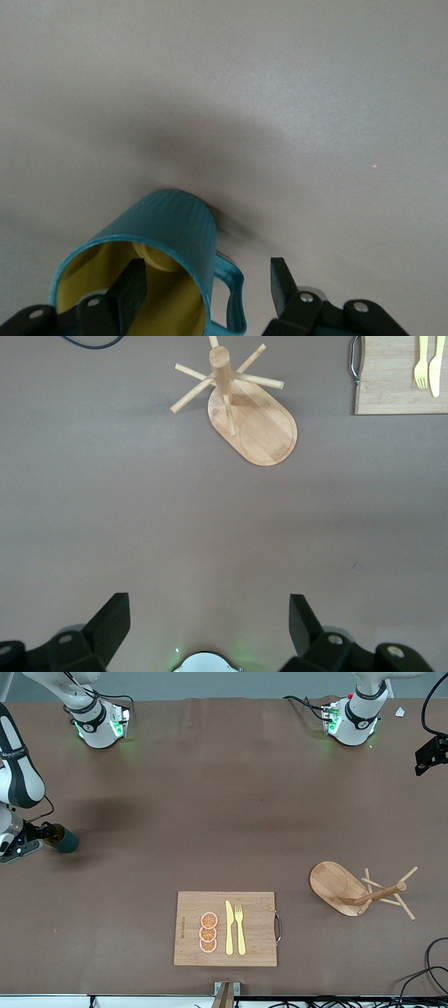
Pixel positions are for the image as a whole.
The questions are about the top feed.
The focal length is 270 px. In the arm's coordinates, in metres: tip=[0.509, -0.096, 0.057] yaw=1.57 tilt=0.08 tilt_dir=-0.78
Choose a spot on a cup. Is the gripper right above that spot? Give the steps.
Cup: at (161, 269)
Where the gripper would land: (208, 267)
Gap right in the image: about -0.045 m
Gap up in the image: about -0.030 m
Image right, in the arm's axes = (cos(yaw), sin(yaw)) = (cos(1.57), sin(1.57)) = (0.001, 1.000)
Image up, in the arm's axes = (-sin(yaw), cos(yaw)) = (-1.000, 0.001)
Move = gap right * image right + gap up * image up = -0.045 * (0.001, 1.000) + (-0.030) * (-1.000, 0.001) = (0.030, -0.045) m
Target = tip + move = (0.509, -0.096) + (0.030, -0.045) = (0.539, -0.141) m
Distance to move = sqrt(0.030^2 + (-0.045)^2) = 0.054 m
Lined up (within 0.02 m)? 0.054 >= 0.02, so no
